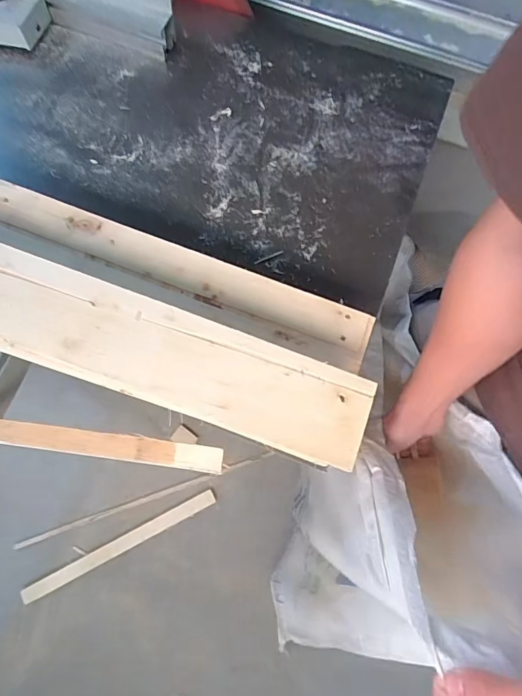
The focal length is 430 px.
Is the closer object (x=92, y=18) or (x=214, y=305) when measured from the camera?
(x=214, y=305)

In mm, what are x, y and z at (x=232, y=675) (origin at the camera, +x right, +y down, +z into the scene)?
(-78, 850, 1162)

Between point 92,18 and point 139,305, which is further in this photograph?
point 92,18

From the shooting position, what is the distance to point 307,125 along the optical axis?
687 millimetres

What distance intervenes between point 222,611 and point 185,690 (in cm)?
19.5

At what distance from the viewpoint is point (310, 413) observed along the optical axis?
16.71 inches

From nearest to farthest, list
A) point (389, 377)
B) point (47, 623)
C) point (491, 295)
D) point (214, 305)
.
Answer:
point (491, 295) → point (214, 305) → point (389, 377) → point (47, 623)

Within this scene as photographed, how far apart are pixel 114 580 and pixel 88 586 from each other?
0.067 m

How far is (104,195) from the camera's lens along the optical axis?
0.622 metres

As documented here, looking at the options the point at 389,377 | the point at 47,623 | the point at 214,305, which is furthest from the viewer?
the point at 47,623

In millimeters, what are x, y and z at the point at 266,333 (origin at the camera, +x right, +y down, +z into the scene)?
(5, -18, 506)

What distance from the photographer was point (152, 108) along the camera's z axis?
26.89 inches

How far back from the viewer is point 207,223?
63.2cm

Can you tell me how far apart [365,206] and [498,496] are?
43.1 cm

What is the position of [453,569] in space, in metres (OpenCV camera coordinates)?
(0.221, 0.254, 0.525)

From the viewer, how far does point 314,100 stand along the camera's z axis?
694mm

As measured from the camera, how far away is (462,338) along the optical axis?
1.468ft

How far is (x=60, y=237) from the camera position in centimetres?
50.6

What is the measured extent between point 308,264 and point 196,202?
196mm

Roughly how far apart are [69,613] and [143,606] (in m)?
0.195

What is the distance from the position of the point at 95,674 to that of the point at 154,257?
1.172 metres

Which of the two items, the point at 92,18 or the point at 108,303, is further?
the point at 92,18

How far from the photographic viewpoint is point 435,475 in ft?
2.018
